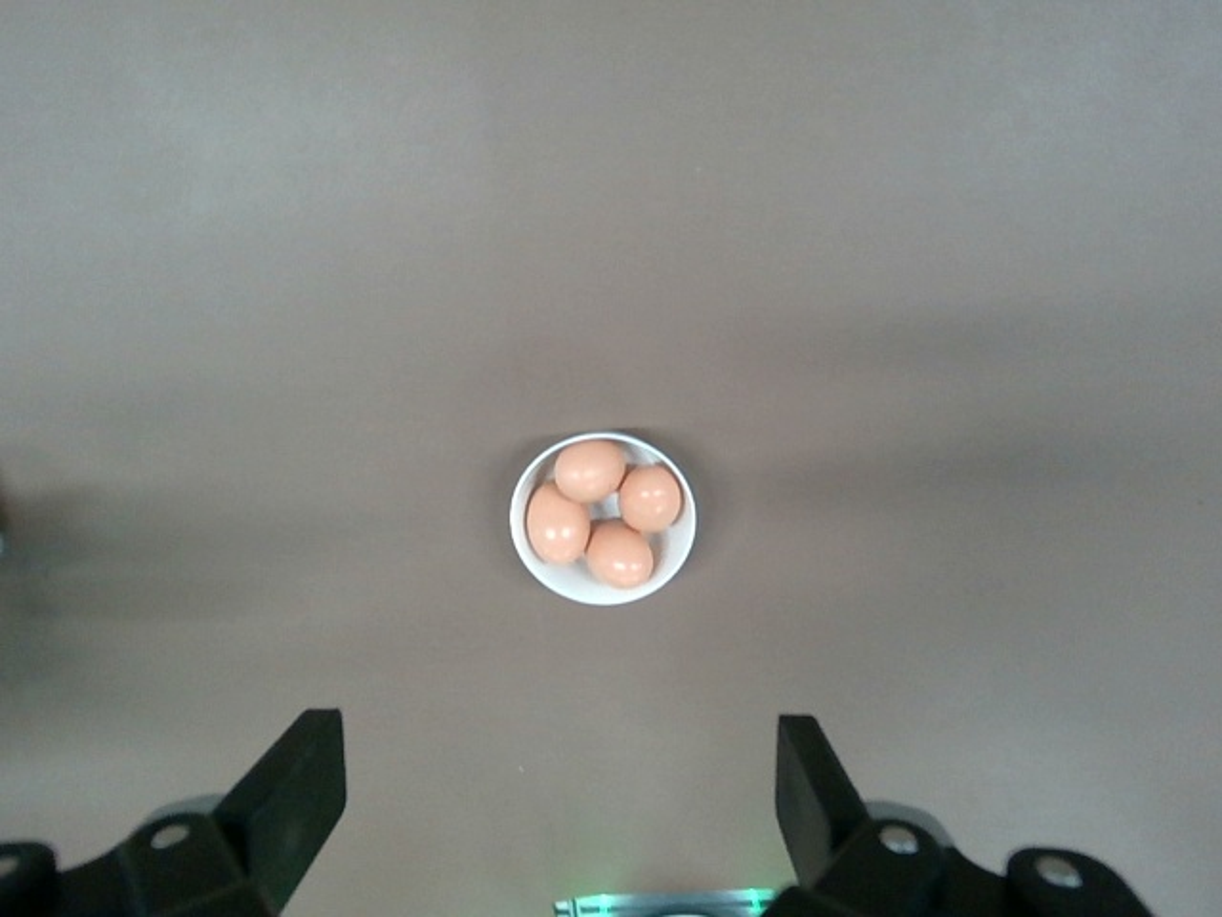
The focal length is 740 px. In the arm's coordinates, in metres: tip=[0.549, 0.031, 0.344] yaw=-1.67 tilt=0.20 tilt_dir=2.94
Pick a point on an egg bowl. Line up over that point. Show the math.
Egg bowl: at (569, 581)
Spot straight below the gripper: (604, 392)
Gap right in the image ≈ -0.024 m
Gap up in the image ≈ -0.122 m
Image right, in the arm's axes = (cos(yaw), sin(yaw)) = (cos(-1.67), sin(-1.67)) = (-0.099, -0.995)
Image up, in the arm's axes = (-sin(yaw), cos(yaw)) = (0.995, -0.099)
Move = gap right · image right + gap up · image up = -0.024 · (-0.099, -0.995) + (-0.122) · (0.995, -0.099) = (-0.119, 0.036) m
Target = tip + move = (0.549, 0.031) + (-0.119, 0.036) = (0.430, 0.067) m
Length of the move = √((-0.119)² + 0.036²) = 0.124 m
Lined up before moving (within 0.02 m)? 0.124 ≥ 0.02, so no
